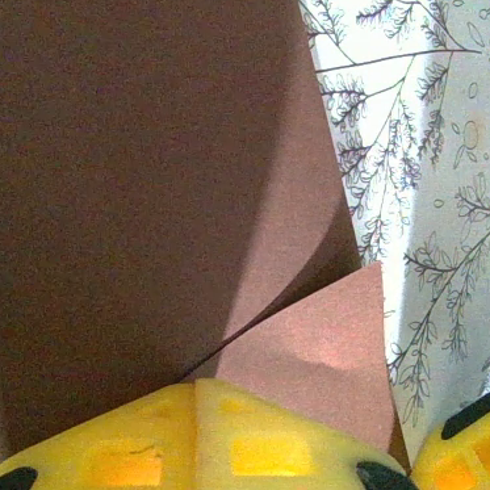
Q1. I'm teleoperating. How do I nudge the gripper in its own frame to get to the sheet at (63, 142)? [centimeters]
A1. left 2.1 centimeters, then up 4.8 centimeters, then forward 0.8 centimeters

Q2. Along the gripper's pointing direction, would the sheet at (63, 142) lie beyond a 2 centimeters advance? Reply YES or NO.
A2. NO

